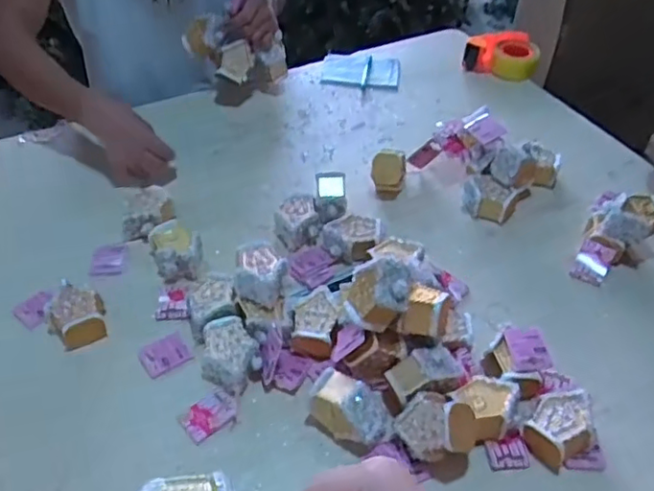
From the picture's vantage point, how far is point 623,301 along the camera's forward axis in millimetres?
859

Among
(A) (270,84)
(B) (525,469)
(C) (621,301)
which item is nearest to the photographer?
(B) (525,469)

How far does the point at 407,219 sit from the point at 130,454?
525mm

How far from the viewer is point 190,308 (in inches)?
31.27

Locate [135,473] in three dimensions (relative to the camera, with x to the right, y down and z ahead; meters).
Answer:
(-0.212, 0.252, 0.686)

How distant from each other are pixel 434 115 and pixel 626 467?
2.337ft

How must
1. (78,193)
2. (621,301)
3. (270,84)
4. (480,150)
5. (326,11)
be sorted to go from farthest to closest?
(326,11)
(270,84)
(78,193)
(480,150)
(621,301)

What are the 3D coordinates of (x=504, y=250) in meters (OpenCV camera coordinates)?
(0.268, 0.008, 0.935)

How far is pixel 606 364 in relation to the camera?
78.7 cm

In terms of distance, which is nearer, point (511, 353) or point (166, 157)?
point (511, 353)

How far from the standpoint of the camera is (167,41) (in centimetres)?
121.2

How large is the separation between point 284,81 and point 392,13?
5.344ft

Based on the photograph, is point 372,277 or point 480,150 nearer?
point 372,277

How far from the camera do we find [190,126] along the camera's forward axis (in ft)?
3.748

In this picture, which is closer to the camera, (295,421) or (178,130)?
(295,421)

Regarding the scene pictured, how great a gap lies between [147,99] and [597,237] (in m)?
0.861

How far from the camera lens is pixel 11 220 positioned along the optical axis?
106.3cm

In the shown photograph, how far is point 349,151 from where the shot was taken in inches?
43.45

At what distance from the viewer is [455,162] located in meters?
1.047

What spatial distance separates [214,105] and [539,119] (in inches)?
24.37

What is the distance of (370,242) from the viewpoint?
2.885 ft

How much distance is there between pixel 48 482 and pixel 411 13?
250.2 cm

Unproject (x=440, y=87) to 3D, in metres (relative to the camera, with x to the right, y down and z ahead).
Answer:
(0.229, -0.317, 1.247)
